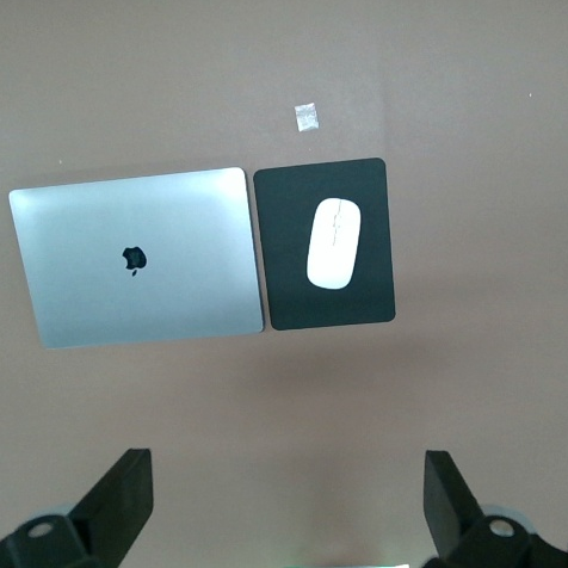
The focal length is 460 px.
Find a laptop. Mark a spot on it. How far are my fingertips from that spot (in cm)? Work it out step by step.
Where the fingertips would meet: pixel (289, 461), depth ≈ 16.4 cm
Laptop: pixel (146, 258), depth ≈ 59.4 cm
Forward = object depth − fingertip depth = 59.4 − 16.4 = 43.0 cm
Right of the fingertips ≈ -21.2 cm
Down from the fingertips ≈ -9.9 cm
Distance = √(forward² + right² + down²) = √(43.0² + (-21.2)² + (-9.9)²) = 49.0 cm
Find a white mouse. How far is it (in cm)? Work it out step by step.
Position in the image: (334, 234)
Edges: (327, 287), (340, 200)
Apparent size = √((340 − 327)² + (287 − 200)²) = 88 px
Real size ≈ 11.1 cm
Depth = focal length × real size / apparent size = 460 × 11.1 / 88 = 58.0 cm
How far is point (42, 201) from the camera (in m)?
0.584
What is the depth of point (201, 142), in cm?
56.5
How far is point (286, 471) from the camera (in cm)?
65.5
